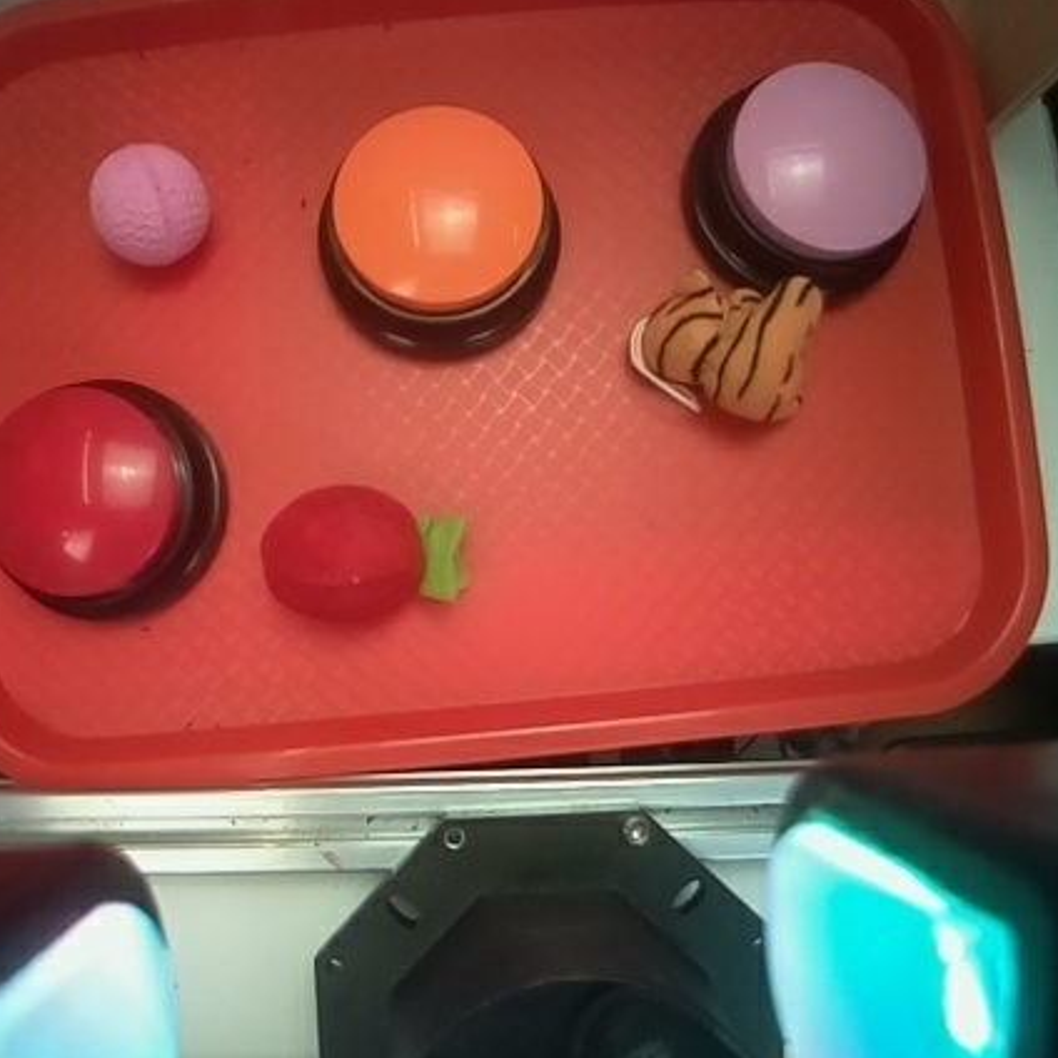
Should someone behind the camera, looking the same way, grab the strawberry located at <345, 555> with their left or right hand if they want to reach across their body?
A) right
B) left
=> A) right
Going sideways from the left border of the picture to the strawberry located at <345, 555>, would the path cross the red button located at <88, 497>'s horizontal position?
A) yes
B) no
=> A) yes
